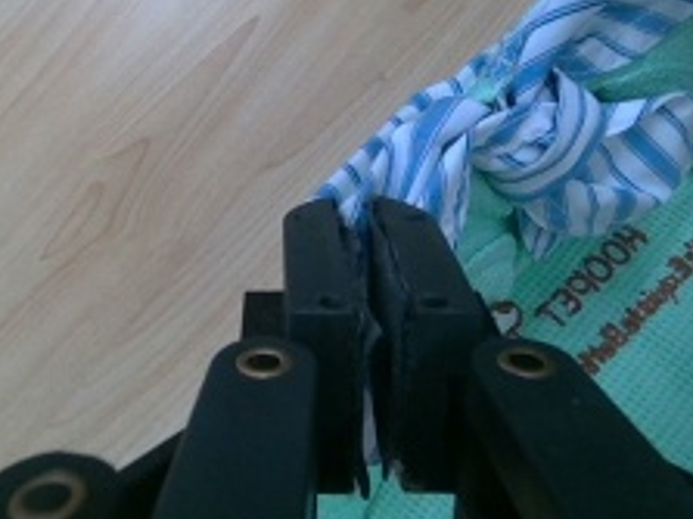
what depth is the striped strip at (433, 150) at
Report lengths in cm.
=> roughly 11.3 cm
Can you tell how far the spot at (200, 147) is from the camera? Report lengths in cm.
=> roughly 25.6 cm
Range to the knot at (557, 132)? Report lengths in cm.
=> roughly 12.3 cm
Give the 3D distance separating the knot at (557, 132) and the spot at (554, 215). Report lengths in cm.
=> roughly 2.5 cm
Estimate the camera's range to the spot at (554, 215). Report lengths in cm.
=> roughly 14.3 cm
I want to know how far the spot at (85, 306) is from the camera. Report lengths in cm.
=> roughly 23.4 cm
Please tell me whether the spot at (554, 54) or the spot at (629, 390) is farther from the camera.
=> the spot at (629, 390)
